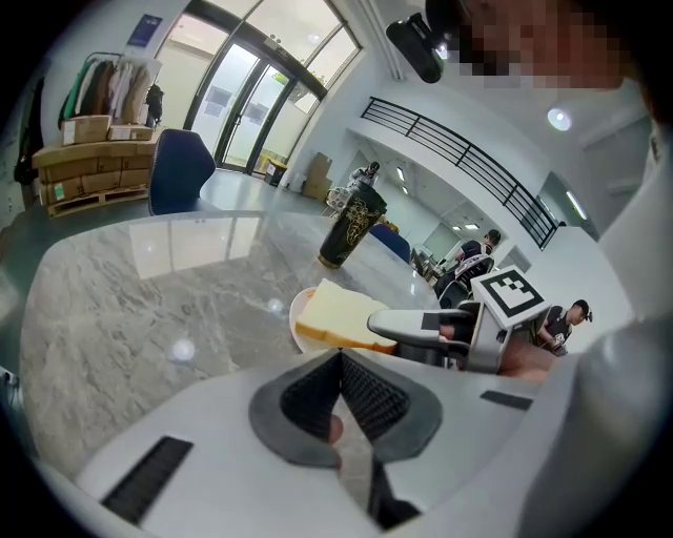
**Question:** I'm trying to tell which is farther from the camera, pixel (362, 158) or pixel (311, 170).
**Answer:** Pixel (362, 158).

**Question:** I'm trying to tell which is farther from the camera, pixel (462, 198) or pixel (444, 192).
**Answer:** Pixel (444, 192).

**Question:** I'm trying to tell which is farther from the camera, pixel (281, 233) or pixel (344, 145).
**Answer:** Pixel (344, 145).

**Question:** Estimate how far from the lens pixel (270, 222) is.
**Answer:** 1.3 feet.

